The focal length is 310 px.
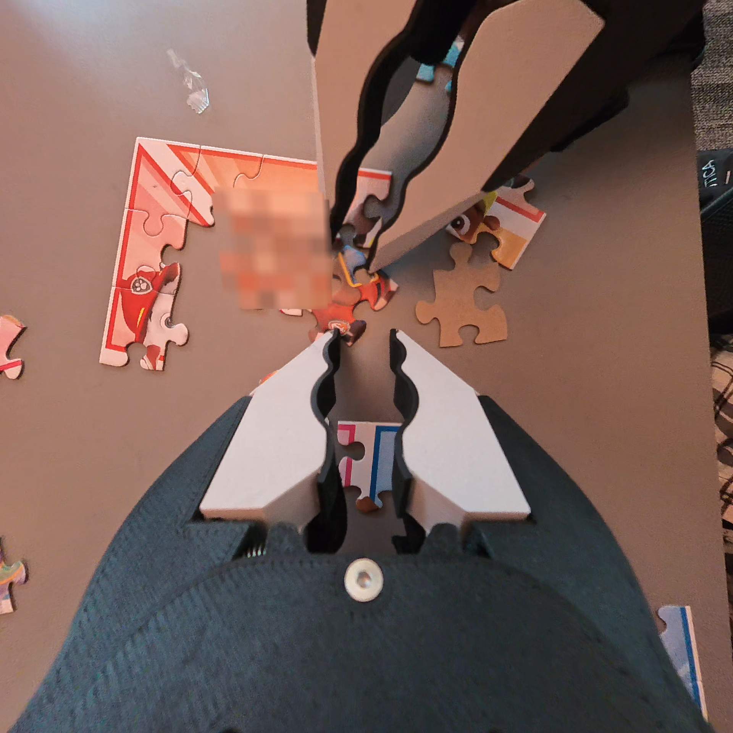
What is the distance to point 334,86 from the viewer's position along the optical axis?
98 millimetres

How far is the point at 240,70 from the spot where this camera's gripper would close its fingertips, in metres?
0.152

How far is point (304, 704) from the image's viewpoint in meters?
0.038

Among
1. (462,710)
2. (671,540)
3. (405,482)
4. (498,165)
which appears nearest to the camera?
(462,710)

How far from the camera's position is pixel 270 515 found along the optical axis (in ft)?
0.207

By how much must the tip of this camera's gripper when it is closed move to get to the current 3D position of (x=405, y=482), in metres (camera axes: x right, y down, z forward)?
(0.009, 0.042, -0.081)

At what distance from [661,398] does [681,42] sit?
6.75 inches

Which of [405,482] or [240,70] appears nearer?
[405,482]

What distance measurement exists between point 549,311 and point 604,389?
0.047m

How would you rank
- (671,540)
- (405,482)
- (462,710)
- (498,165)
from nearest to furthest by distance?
1. (462,710)
2. (405,482)
3. (498,165)
4. (671,540)

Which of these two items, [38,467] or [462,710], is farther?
[38,467]

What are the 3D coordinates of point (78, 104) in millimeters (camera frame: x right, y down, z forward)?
(-149, -136, 160)

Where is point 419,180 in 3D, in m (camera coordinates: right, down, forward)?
(0.018, -0.064, 0.105)

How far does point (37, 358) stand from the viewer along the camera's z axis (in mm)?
159

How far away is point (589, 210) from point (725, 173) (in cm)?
46.4

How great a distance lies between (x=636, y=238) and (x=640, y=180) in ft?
0.096

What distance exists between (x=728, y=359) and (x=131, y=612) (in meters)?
0.429

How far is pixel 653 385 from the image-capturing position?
150mm

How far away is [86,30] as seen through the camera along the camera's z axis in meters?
0.160

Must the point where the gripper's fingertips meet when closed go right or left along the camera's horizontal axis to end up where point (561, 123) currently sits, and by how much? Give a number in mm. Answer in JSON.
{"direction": "right", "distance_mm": 51}

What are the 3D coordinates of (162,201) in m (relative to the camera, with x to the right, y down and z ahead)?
(-0.105, -0.085, 0.158)

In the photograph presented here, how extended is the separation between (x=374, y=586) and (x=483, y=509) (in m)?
0.027

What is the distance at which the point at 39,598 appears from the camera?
0.515 feet

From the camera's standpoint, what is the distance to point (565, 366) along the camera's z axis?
152mm

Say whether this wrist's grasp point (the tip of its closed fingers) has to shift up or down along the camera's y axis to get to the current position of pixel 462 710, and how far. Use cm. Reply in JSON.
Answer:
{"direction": "down", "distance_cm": 5.7}

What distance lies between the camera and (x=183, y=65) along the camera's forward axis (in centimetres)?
15.9
